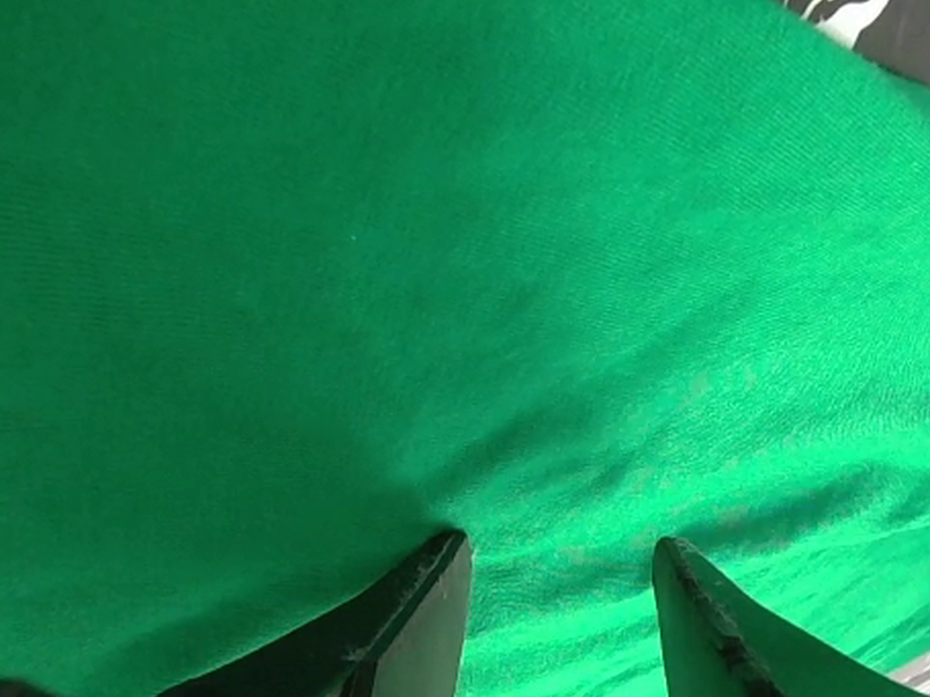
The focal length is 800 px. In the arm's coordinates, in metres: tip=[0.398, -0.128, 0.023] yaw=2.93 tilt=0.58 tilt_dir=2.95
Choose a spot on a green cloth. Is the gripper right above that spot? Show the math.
Green cloth: pixel (319, 256)
Going straight down, the gripper lands at: (536, 525)
Error right in the image ≈ -0.027 m
Error up in the image ≈ 0.071 m
Image right, in the arm's axes = (cos(yaw), sin(yaw)) = (cos(2.93), sin(2.93)) = (-0.978, 0.210)
Image up, in the arm's axes = (-sin(yaw), cos(yaw)) = (-0.210, -0.978)
Move = error right · image right + error up · image up = -0.027 · (-0.978, 0.210) + 0.071 · (-0.210, -0.978) = (0.011, -0.075) m
New position = tip + move = (0.398, -0.128) + (0.011, -0.075) = (0.409, -0.203) m
Length of the move = √(0.011² + (-0.075)²) = 0.076 m
Lined up (within 0.02 m)? 0.076 ≥ 0.02, so no
